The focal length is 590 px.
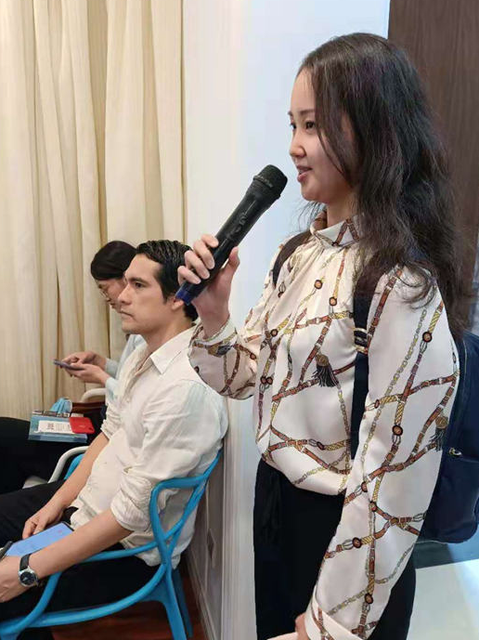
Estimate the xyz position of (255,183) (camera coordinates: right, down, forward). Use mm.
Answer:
(23, -196, 840)

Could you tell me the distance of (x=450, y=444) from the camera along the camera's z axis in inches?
32.4

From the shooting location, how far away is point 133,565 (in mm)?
1421

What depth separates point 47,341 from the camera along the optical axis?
2.16 meters

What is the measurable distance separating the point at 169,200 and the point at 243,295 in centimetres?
87

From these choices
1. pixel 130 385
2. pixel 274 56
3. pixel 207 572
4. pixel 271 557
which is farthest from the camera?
pixel 207 572

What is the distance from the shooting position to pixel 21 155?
1967 mm

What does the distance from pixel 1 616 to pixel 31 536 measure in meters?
0.18

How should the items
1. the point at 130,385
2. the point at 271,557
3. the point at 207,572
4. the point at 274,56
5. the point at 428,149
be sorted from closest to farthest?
1. the point at 428,149
2. the point at 271,557
3. the point at 274,56
4. the point at 130,385
5. the point at 207,572

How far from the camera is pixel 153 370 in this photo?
4.85ft

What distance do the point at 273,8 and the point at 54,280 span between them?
1.29m

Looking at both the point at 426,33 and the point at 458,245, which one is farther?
the point at 426,33

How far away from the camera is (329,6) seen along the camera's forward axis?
1.21 meters

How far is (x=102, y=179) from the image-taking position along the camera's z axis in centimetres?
211

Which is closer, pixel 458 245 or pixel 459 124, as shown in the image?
pixel 458 245

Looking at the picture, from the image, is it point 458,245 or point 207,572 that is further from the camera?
point 207,572

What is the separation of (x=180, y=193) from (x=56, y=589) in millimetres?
1317

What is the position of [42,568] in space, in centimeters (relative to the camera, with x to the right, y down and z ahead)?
(-42, 53, 126)

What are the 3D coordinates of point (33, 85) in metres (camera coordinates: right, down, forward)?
(-0.70, -0.79, 1.97)

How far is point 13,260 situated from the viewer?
2.07m

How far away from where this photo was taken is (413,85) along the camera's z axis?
769mm

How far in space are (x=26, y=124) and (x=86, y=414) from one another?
1.00 m

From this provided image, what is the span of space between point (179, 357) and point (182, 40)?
3.97 feet
